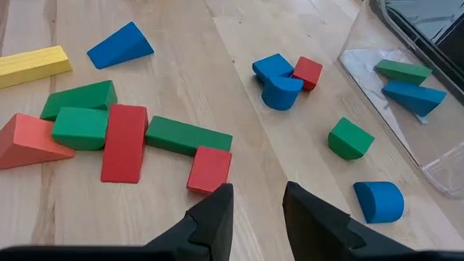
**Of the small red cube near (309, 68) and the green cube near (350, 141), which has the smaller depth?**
green cube

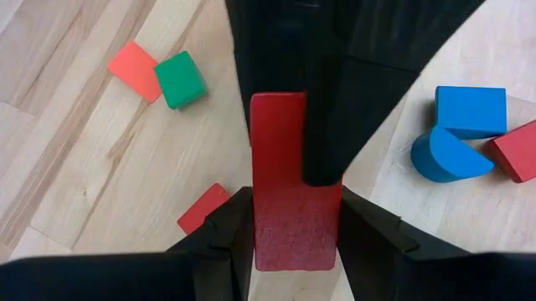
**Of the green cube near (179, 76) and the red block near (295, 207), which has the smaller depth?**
red block

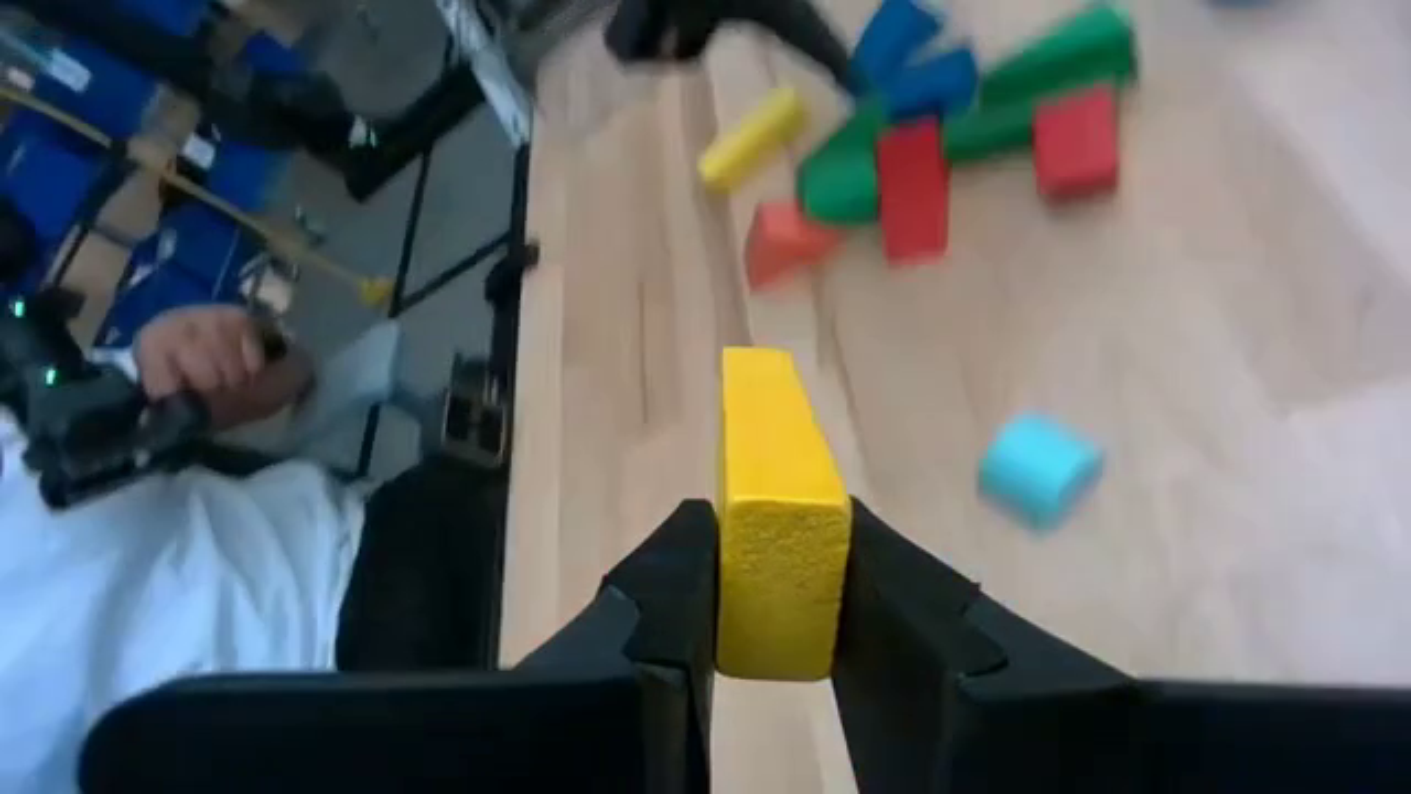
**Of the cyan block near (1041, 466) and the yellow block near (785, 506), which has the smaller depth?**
yellow block

